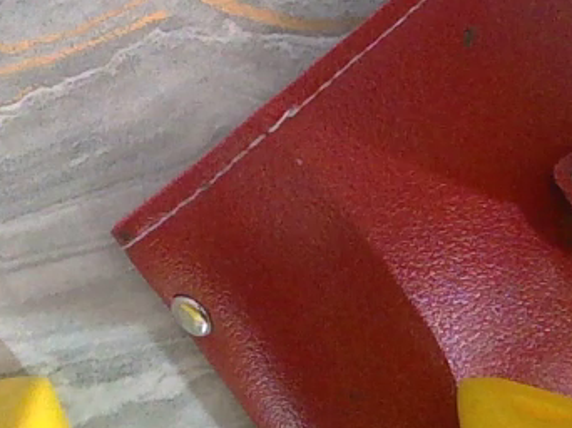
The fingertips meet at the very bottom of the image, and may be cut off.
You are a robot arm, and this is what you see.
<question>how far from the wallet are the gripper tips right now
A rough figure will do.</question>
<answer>3 cm</answer>
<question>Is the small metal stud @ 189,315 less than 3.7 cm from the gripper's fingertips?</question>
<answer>yes</answer>
